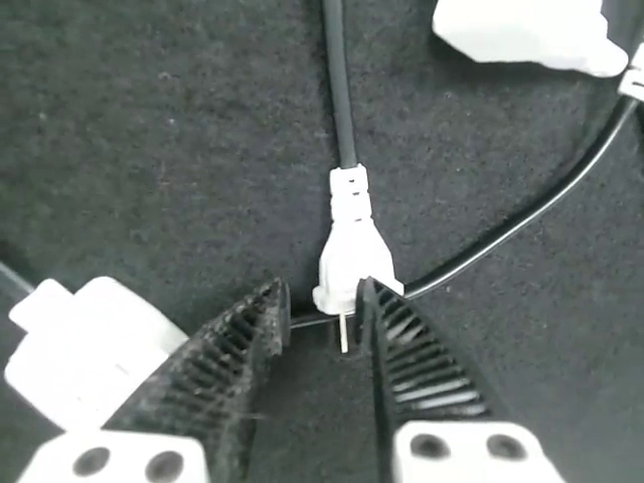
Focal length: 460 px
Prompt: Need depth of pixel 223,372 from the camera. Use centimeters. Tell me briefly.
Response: Measured from the camera, pixel 223,372 is 9.7 centimeters away.

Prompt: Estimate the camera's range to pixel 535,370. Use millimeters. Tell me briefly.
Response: In this image, the depth of pixel 535,370 is roughly 171 millimeters.

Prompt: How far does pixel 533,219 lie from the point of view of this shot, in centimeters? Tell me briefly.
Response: The estimated depth of pixel 533,219 from the camera is 14.7 centimeters.

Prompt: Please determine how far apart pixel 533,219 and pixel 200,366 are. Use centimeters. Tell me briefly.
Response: Between pixel 533,219 and pixel 200,366, the distance is 11.2 centimeters.

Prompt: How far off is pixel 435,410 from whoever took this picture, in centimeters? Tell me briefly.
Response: Pixel 435,410 appears at a camera distance of 8.5 centimeters.

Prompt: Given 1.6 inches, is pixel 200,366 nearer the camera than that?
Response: Nope

